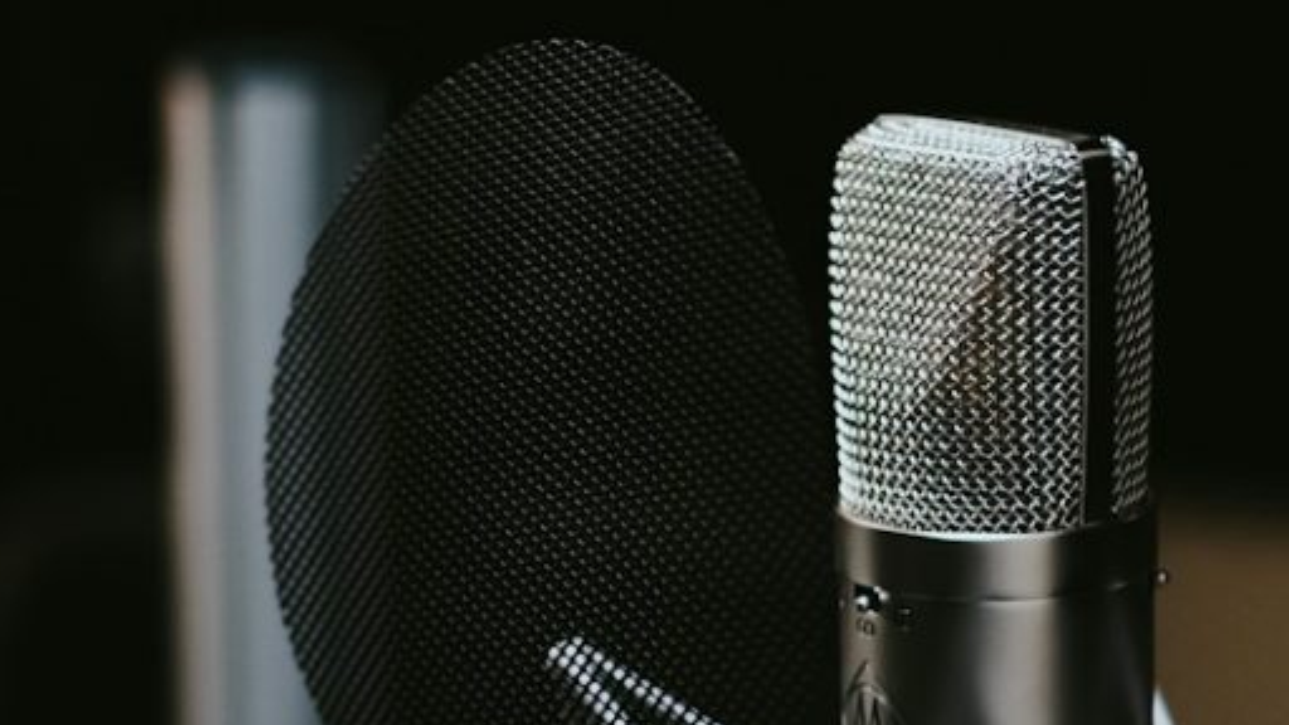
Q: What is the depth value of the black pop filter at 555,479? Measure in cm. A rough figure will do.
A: ~85 cm
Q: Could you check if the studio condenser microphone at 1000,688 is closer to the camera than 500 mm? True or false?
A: False
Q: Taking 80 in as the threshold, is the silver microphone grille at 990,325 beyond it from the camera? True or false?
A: False
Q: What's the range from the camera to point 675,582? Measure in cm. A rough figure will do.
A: ~85 cm
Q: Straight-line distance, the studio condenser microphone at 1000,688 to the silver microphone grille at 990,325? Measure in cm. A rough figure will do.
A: ~7 cm
